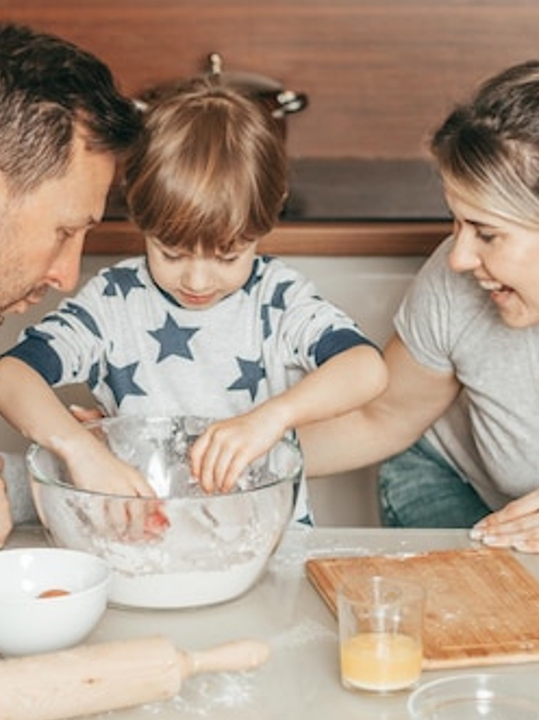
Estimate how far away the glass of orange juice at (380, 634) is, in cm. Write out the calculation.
Edge pixels: (380, 574), (380, 693)
True span ≈ 9.3 cm
Span in the image = 693 − 574 = 119 px
Focal length ≈ 1690 px
Depth = focal length × true span ÷ span in the image = 1690 × 9.3 ÷ 119 = 132.1 cm
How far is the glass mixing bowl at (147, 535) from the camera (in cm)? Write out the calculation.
Edge pixels: (29, 481), (301, 481)
True span ≈ 23.8 cm
Span in the image = 301 − 29 = 272 px
Depth = focal length × true span ÷ span in the image = 1690 × 23.8 ÷ 272 = 147.9 cm
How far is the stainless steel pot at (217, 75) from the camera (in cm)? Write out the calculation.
Edge pixels: (158, 83), (306, 109)
True span ≈ 25.1 cm
Span in the image = √((306 − 158)² + (109 − 83)²) = 150 px
Depth = focal length × true span ÷ span in the image = 1690 × 25.1 ÷ 150 = 282.8 cm
